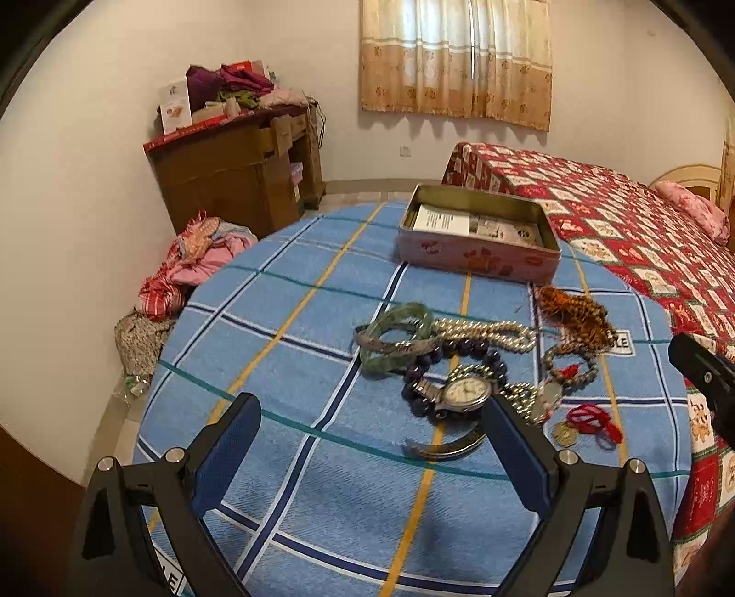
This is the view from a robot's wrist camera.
Prompt: What is the distance between the camera and the surface at (298, 293)? A rough figure will do.
Response: The surface at (298, 293) sits about 292 millimeters away.

Prompt: At what distance from the camera does the surface at (430, 350) appear? A rough figure will do.
Response: I'd estimate 216 millimeters.

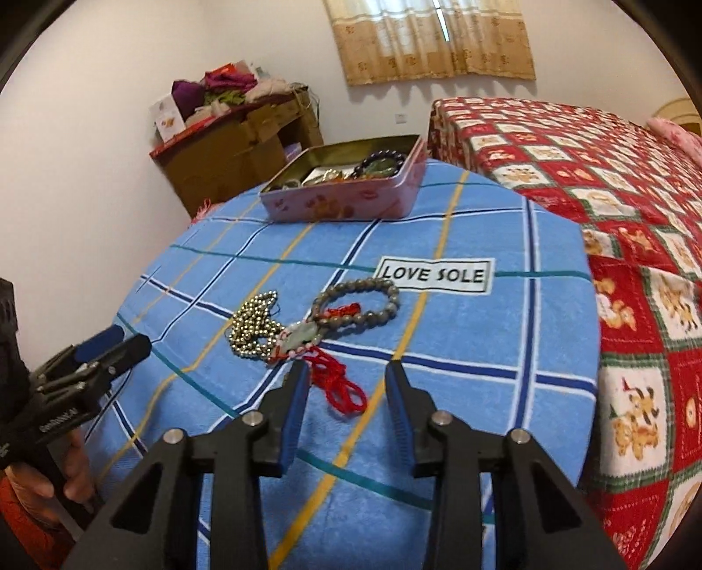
Prompt: What is the distance between the camera and the surface at (447, 165)? A rough figure will do.
Response: The surface at (447, 165) sits about 321 millimeters away.

Prompt: At what distance from the camera does the surface at (186, 251) appear? A rough figure will do.
Response: I'd estimate 369 millimeters.

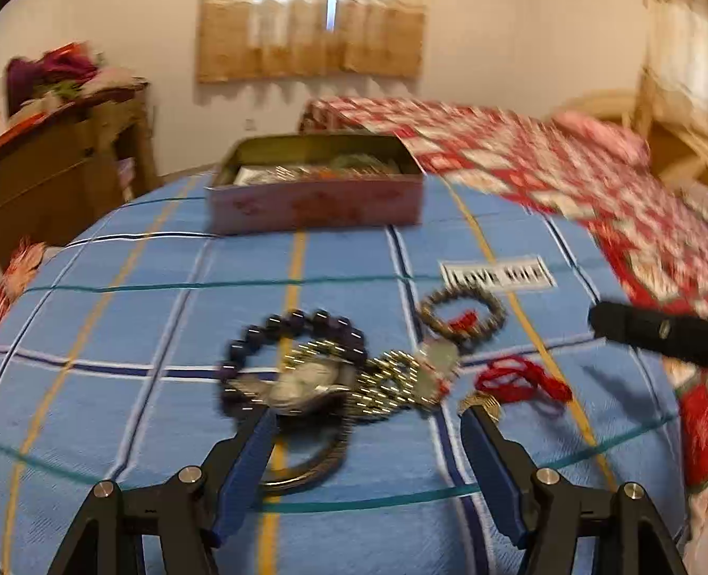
Prompt: What is the distance between the camera and the surface at (148, 549)? A rough figure will do.
Response: The surface at (148, 549) sits about 77 millimeters away.

Prompt: At what distance from the camera does the surface at (236, 429) appear? A rough figure will do.
Response: I'd estimate 136 millimeters.

